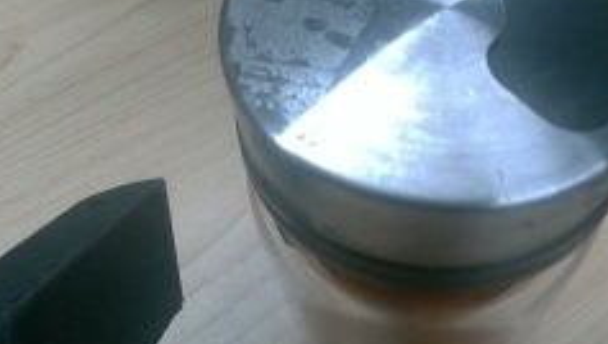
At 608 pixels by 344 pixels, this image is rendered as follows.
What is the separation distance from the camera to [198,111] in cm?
19.9

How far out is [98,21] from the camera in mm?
230

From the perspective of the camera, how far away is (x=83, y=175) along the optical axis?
189mm

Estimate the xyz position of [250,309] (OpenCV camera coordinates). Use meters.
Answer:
(-0.014, 0.038, 0.156)

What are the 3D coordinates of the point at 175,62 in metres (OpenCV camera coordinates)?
(-0.045, -0.039, 0.213)

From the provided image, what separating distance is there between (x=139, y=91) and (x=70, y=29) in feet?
0.149

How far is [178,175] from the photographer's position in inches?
7.27

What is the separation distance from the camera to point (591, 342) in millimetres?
138

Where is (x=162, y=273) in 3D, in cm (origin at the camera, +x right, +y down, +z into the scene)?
(-2.1, 1.5, 8.7)

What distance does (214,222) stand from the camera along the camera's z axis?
17.3 cm

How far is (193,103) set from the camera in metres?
0.201

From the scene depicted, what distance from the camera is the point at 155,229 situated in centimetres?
8.5

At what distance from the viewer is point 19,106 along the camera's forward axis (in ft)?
0.686
